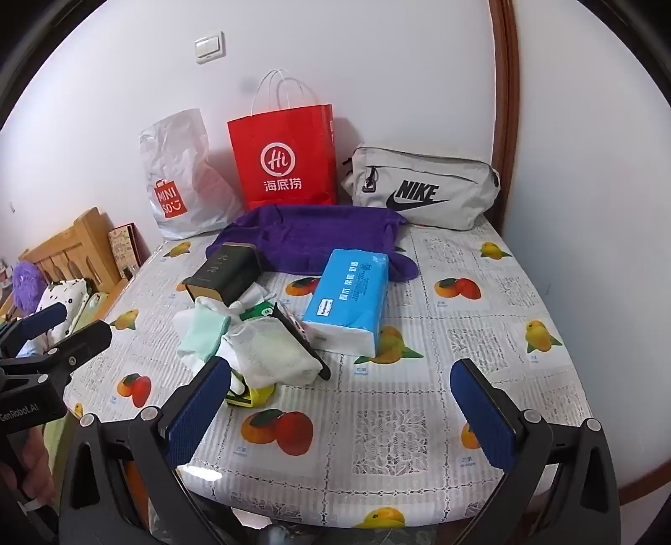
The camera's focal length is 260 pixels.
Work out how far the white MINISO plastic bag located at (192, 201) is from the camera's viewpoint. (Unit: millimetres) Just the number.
514
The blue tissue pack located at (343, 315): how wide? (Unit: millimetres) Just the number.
89
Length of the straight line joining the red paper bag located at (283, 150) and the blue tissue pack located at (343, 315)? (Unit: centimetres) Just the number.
42
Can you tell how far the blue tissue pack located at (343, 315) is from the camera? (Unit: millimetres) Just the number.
301
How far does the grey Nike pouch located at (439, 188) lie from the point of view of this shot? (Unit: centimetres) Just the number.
51
